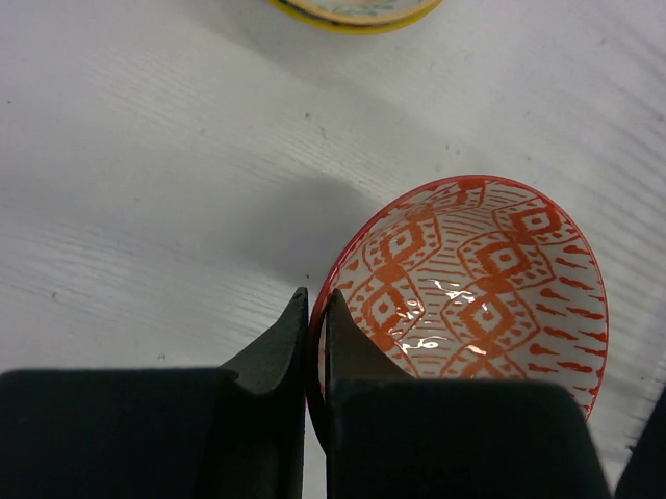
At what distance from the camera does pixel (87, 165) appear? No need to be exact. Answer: 195 mm
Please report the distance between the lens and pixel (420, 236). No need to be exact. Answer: 162 mm
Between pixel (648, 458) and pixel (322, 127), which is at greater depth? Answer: pixel (322, 127)
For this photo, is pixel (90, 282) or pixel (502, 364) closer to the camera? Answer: pixel (502, 364)
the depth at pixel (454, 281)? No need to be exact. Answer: 174 mm
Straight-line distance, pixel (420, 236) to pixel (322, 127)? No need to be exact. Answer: 96 mm
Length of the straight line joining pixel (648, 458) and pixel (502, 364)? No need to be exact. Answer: 155 mm
